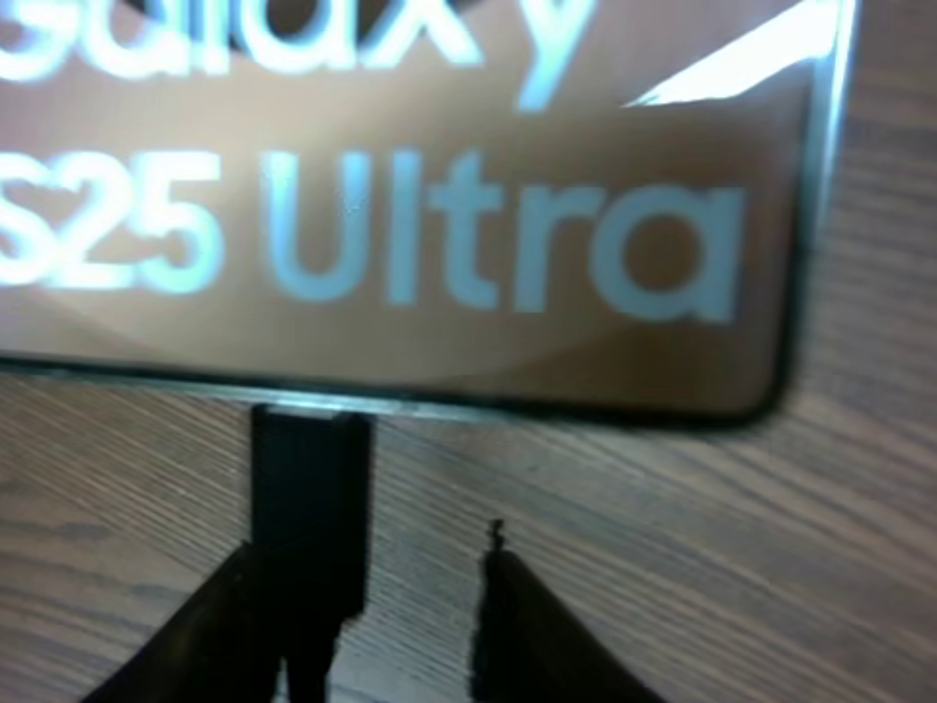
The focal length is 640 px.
In the image, to point at the phone near [379, 206], up or down for the end effector?
Up.
Report the depth value at the phone near [379, 206].
5.2 centimetres.
